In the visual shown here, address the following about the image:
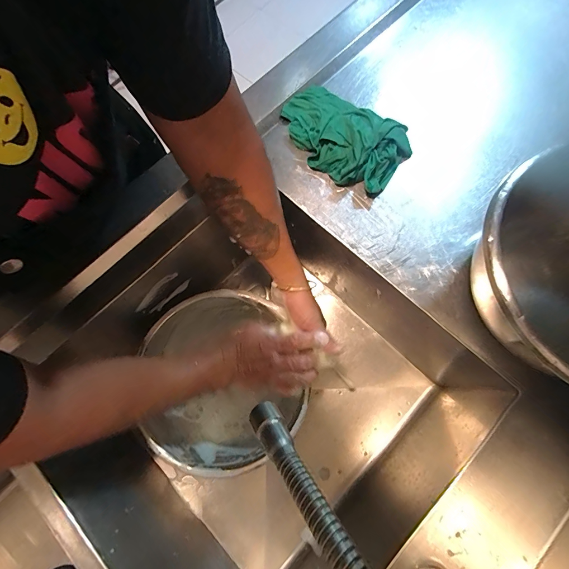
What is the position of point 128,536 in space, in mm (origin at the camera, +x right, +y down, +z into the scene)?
(-191, 308, 384)

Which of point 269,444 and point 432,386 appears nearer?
point 269,444

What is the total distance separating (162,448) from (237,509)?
203 mm

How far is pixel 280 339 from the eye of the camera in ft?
1.518

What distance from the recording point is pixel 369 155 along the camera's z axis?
43.0 centimetres

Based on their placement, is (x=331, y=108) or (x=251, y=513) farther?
(x=251, y=513)

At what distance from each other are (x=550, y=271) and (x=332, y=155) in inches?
13.01

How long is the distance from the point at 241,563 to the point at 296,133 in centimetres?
68.1

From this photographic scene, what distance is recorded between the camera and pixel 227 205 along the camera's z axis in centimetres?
37.7

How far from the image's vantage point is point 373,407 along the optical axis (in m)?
0.575

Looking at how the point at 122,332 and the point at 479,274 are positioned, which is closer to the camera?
the point at 479,274

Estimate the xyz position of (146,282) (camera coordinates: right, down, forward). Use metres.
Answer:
(-0.256, -0.004, 0.579)

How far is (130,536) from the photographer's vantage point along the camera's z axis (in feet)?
1.270

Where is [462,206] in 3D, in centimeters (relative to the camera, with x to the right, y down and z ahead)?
(25.3, -11.1, 44.5)

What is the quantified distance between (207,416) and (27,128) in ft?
1.621

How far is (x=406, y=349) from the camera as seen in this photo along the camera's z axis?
1.786 ft

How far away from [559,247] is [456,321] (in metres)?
0.171

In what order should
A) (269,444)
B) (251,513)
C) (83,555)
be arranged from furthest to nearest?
1. (251,513)
2. (83,555)
3. (269,444)

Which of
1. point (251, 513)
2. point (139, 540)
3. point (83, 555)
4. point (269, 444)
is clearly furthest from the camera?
point (251, 513)

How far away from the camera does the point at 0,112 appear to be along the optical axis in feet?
0.554

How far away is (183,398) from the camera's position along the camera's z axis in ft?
1.324

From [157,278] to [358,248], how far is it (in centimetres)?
38.2

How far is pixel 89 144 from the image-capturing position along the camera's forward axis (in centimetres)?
23.6
